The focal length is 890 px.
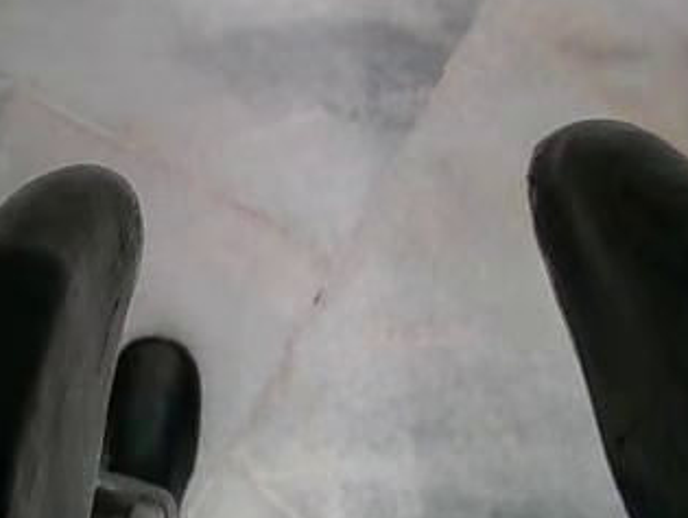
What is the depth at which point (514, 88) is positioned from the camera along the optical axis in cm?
67.1

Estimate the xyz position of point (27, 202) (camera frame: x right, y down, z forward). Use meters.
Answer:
(-0.033, -0.006, 0.089)

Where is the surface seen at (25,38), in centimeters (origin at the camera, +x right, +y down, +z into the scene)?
(-23.4, -16.2, 61.7)

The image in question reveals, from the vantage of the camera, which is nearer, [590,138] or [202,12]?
[590,138]

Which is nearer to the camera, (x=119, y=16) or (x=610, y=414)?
(x=610, y=414)

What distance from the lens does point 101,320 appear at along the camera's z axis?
0.282ft

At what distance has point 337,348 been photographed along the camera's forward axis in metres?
0.66

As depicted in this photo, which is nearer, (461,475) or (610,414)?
(610,414)

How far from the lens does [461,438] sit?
0.68 metres

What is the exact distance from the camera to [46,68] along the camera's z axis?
622 millimetres

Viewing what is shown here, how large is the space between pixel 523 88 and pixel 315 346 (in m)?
0.24

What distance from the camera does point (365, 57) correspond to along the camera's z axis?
0.65 m

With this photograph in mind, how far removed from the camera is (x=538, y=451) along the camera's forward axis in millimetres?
682

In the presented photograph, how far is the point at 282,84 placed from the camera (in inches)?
25.38

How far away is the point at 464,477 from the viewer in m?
0.68

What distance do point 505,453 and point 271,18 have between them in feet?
1.18

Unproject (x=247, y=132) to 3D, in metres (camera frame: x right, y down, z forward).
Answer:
(-0.071, -0.094, 0.645)

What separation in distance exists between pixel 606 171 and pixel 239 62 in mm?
571

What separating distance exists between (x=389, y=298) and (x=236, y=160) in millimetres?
150

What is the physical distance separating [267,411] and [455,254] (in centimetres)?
17.9

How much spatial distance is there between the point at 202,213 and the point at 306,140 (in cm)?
9.4
